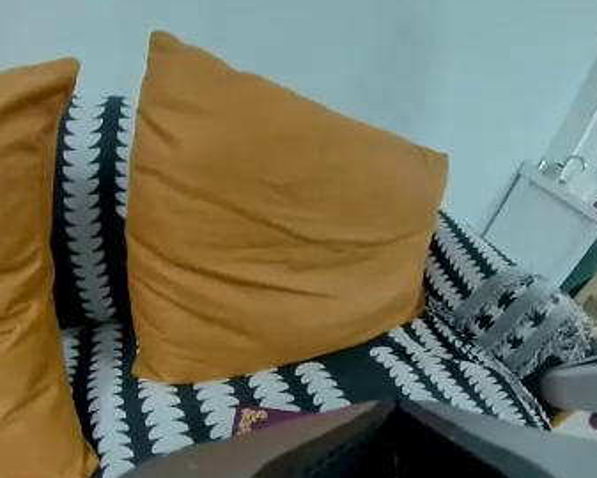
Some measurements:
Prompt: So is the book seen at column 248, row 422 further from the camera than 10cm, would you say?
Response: Yes

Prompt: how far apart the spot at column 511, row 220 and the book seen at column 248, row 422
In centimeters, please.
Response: 134.3cm

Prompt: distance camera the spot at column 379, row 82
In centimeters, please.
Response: 51.6cm

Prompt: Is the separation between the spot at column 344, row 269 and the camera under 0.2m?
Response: No

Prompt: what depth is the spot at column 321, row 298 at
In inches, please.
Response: 14.1in

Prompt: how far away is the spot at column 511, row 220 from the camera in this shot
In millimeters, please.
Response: 1012mm

